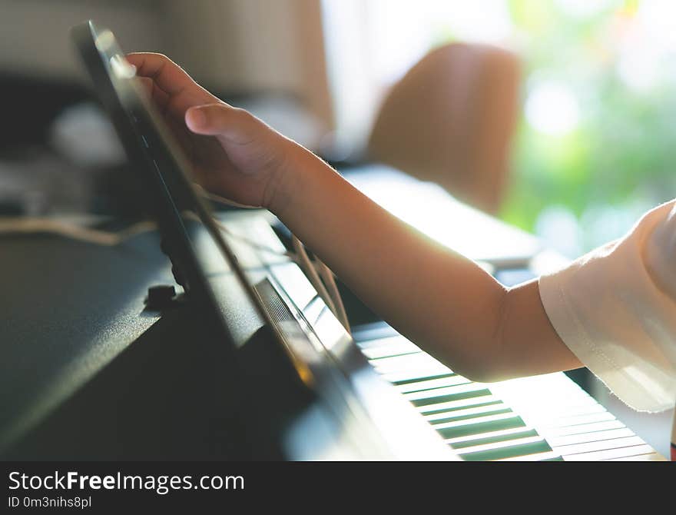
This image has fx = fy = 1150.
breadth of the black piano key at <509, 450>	1.2 cm
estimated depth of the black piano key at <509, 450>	83.3 cm
